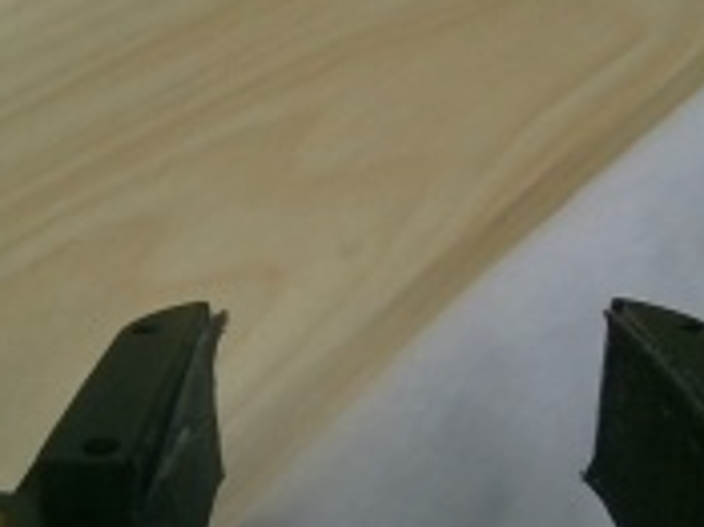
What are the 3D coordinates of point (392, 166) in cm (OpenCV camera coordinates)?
(0.8, -1.9, 17.3)

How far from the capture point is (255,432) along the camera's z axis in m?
0.134

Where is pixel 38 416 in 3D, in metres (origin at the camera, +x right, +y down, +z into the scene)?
(-0.048, 0.023, 0.131)

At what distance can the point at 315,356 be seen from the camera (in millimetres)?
147

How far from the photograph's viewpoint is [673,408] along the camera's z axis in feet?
0.276

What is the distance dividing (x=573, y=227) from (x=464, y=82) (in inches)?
1.62

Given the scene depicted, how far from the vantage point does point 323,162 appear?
169 millimetres

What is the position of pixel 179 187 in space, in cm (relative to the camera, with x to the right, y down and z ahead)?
(-3.1, -1.4, 15.8)

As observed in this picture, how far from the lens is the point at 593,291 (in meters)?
0.165

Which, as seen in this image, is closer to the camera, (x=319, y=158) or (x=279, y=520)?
(x=279, y=520)

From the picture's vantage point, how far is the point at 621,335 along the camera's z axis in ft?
0.316

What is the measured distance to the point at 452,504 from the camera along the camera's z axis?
0.124 m

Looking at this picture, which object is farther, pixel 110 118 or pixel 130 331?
pixel 110 118

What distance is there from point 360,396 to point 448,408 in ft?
0.052

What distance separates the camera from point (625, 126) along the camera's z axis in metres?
0.195

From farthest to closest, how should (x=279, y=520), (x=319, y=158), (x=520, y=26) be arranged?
(x=520, y=26), (x=319, y=158), (x=279, y=520)

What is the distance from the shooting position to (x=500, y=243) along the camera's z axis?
0.557 feet

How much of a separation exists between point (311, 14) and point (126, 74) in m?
0.044

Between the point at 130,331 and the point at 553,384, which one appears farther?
the point at 553,384

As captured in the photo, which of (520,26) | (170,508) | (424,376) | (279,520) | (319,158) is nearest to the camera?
(170,508)

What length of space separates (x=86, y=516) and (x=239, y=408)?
69mm

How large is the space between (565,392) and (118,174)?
87mm

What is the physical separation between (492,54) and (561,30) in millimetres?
21
